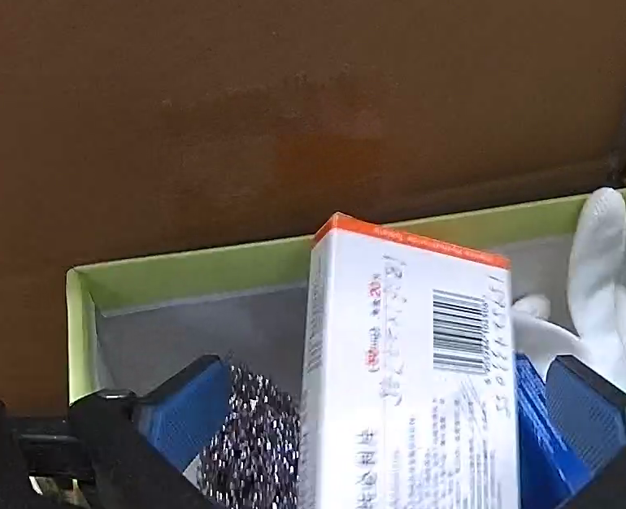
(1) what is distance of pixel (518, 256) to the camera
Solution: 21.7 cm.
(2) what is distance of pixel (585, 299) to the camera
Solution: 21.5 cm.
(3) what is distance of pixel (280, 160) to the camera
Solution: 18.3 cm.
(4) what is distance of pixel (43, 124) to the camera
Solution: 15.0 cm.
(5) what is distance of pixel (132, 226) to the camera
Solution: 17.9 cm.
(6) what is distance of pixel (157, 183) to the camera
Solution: 17.3 cm.
